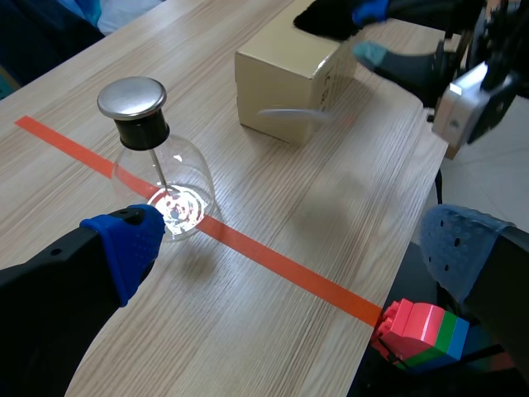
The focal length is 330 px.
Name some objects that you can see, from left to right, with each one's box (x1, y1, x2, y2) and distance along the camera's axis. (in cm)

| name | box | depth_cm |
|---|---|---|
| clear glass bottle | [98, 77, 217, 242] | 28.0 |
| beige cardboard box | [235, 0, 359, 145] | 34.4 |
| colorful toy building block | [372, 299, 469, 371] | 24.7 |

